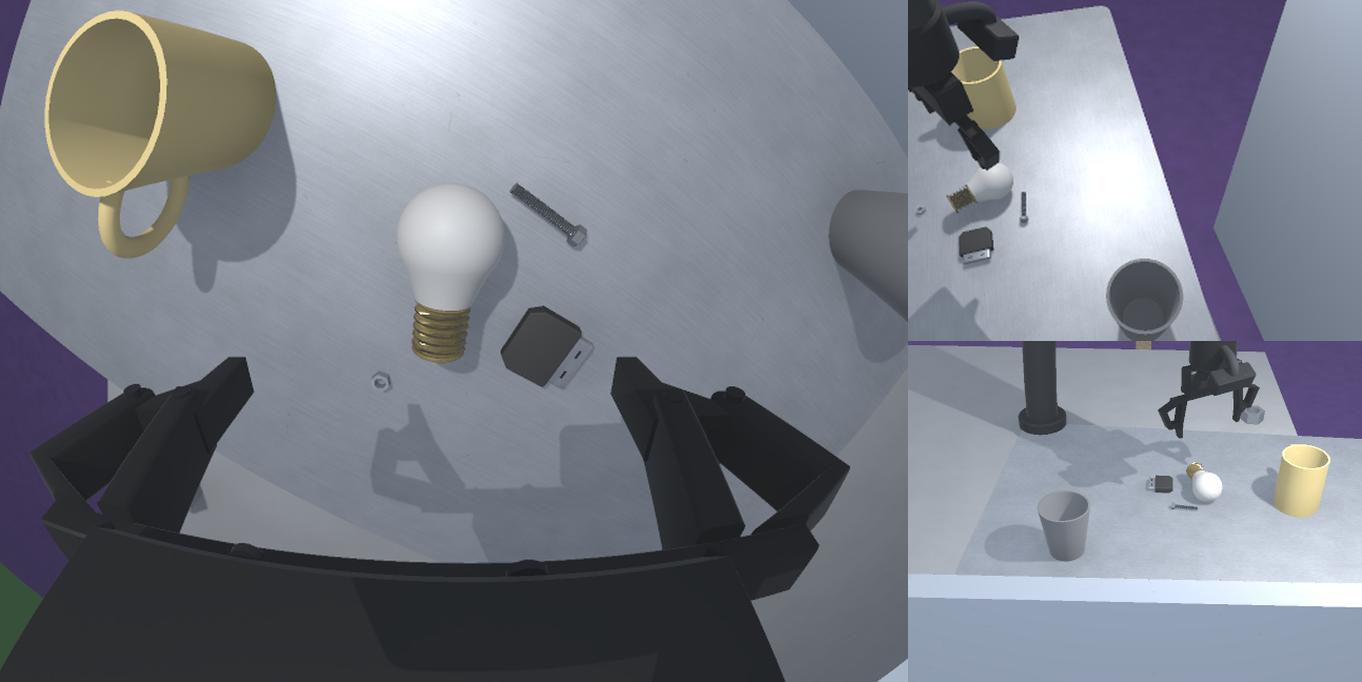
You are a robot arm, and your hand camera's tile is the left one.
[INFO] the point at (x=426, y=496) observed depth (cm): 28.8
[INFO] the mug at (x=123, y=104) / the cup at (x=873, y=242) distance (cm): 36.9
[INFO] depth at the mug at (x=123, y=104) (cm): 15.2
